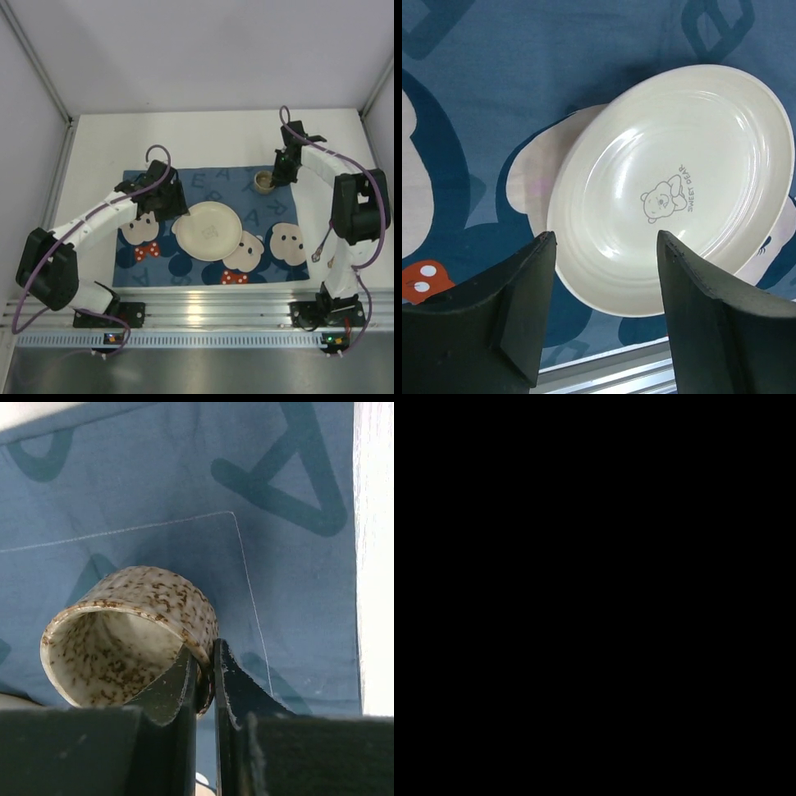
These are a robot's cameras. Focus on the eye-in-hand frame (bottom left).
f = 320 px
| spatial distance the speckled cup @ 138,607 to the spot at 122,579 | 25 millimetres |
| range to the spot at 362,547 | 138 millimetres |
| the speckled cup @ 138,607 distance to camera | 117 millimetres |
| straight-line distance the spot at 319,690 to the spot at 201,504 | 125 millimetres |
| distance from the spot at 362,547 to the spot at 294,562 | 30 millimetres |
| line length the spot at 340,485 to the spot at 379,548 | 34 millimetres |
